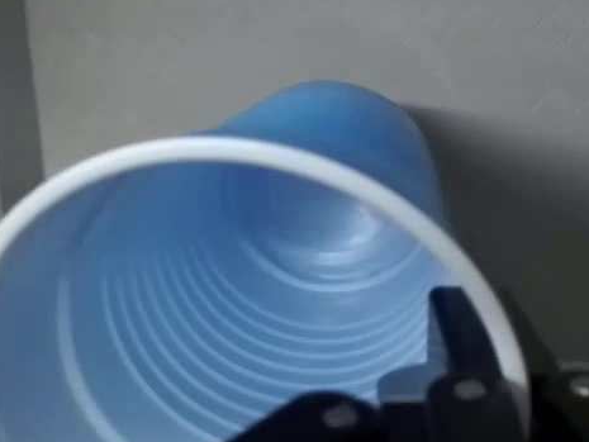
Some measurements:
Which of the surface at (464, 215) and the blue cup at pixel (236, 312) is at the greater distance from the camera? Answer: the surface at (464, 215)
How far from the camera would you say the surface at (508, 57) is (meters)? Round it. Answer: 0.26 meters
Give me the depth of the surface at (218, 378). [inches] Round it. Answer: 8 inches
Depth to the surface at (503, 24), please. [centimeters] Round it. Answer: 26 centimeters
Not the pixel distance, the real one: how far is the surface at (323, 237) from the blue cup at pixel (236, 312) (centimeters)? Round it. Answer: 4 centimeters
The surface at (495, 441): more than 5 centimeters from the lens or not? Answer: yep
